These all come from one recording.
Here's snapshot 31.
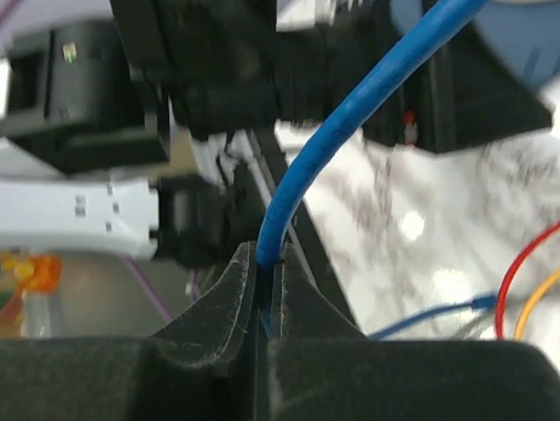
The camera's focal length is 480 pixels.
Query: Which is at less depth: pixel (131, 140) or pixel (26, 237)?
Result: pixel (131, 140)
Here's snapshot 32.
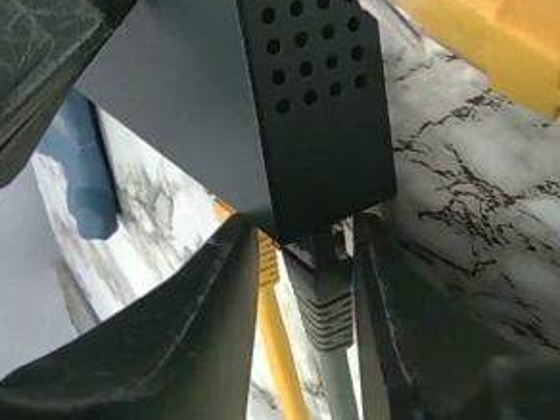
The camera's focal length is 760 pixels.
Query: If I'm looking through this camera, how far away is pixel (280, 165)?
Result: about 12.5 cm
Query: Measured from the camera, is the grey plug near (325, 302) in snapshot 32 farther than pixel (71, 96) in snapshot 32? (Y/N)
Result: N
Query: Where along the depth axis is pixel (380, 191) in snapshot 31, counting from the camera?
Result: about 46.8 cm
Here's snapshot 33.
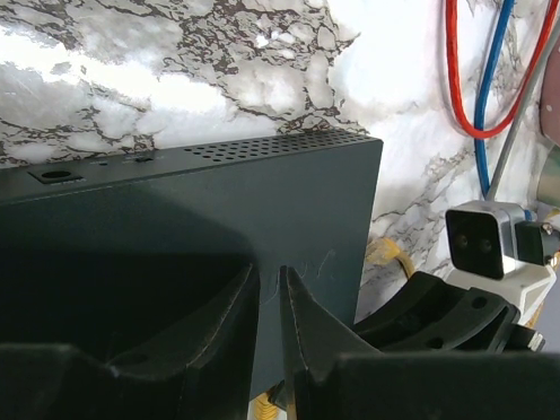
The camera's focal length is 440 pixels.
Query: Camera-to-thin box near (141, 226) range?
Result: about 11.3 cm
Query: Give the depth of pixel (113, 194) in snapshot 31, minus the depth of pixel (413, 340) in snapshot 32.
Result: 34.9 cm
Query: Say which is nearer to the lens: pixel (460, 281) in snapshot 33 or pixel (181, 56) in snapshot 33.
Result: pixel (181, 56) in snapshot 33
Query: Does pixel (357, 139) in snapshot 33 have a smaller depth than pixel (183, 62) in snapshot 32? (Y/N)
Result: N
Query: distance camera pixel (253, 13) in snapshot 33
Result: about 15.1 cm
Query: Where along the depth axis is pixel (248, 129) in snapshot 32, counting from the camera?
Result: about 12.5 cm
